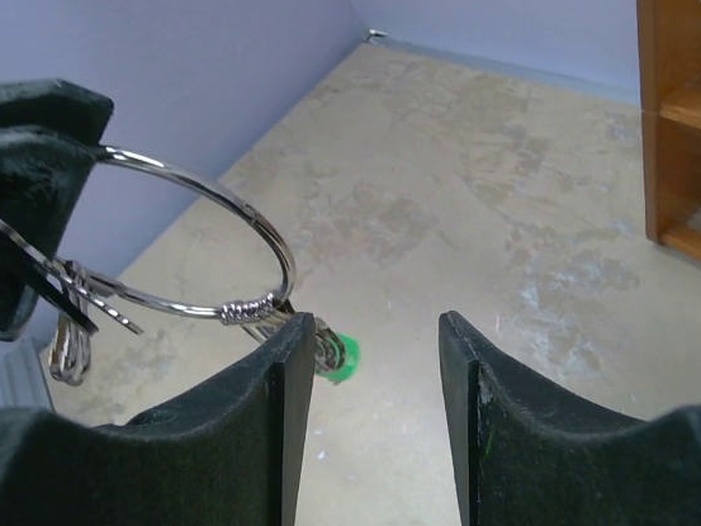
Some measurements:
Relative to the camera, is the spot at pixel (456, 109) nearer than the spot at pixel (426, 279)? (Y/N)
N

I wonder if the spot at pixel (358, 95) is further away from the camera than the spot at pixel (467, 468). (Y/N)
Y

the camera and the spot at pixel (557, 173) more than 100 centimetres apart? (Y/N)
N

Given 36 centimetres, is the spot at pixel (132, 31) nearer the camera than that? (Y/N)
N

